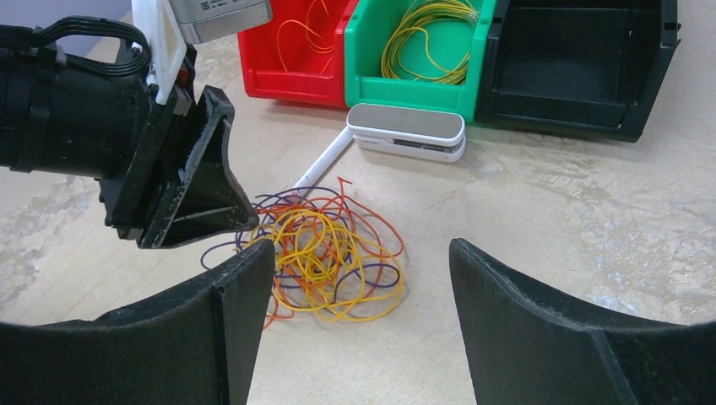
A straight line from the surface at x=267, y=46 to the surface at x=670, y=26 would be 34.9cm long.
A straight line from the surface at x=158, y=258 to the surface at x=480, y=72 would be 34.8cm long.
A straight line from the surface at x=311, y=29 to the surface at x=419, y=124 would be 22.1cm long.
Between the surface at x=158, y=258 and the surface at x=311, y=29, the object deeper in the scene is the surface at x=311, y=29.
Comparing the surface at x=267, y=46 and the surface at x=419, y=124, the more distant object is the surface at x=267, y=46.
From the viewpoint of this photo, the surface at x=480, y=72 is 29.2cm away.
